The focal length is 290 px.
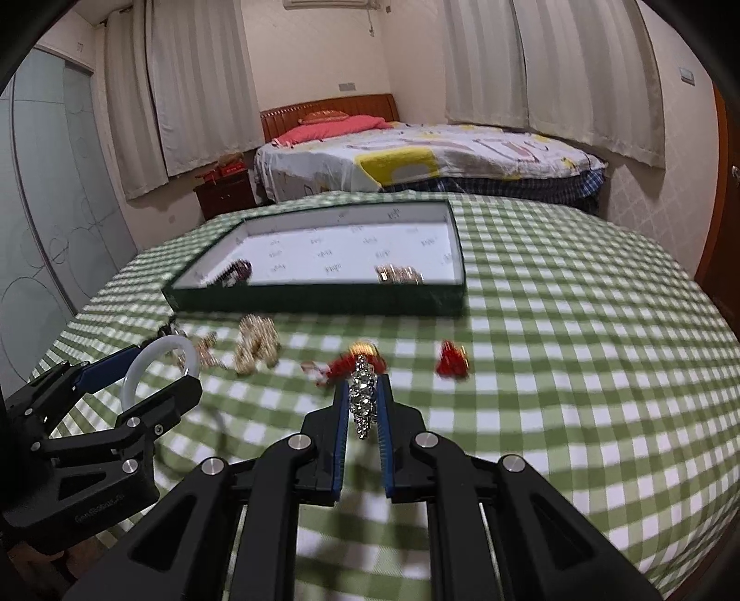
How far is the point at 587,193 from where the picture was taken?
0.941 meters

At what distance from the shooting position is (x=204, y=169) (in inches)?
78.83

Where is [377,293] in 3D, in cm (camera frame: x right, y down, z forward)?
(1.3, -1.9, 22.3)

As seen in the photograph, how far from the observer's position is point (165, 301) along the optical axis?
33.3 centimetres

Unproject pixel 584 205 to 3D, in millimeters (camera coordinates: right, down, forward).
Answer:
(1172, -587, 1051)

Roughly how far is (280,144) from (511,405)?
2.370 meters

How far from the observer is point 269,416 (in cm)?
17.6

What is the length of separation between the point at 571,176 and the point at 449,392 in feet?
4.265

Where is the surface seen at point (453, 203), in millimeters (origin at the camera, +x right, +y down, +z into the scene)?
(160, -196, 443)

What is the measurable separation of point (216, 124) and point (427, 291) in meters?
2.630

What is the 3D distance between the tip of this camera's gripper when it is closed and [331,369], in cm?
6.6

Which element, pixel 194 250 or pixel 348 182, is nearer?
pixel 194 250

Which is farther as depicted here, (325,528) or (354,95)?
(354,95)

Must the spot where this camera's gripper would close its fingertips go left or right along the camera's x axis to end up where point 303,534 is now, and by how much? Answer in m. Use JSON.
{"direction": "left", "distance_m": 0.030}

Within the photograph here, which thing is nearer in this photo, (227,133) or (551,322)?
(551,322)

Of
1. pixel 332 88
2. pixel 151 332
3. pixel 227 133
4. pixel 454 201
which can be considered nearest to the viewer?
pixel 151 332

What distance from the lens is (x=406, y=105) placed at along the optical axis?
2.248 meters

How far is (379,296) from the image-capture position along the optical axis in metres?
0.225

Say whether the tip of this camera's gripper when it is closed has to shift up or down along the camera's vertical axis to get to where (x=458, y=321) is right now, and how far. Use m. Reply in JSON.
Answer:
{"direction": "up", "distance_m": 0.033}

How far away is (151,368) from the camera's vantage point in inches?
8.93

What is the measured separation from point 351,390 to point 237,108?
105.82 inches

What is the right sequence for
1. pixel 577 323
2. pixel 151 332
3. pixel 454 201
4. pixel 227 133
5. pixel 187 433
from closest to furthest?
pixel 187 433 → pixel 577 323 → pixel 151 332 → pixel 454 201 → pixel 227 133

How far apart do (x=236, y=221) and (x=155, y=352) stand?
1.579 ft

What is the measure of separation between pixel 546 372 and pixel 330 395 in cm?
15.3

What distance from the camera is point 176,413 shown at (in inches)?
4.43

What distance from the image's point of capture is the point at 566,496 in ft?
0.321

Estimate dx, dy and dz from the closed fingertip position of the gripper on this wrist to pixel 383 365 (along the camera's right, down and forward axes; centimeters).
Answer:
(1.5, -0.3, 6.4)
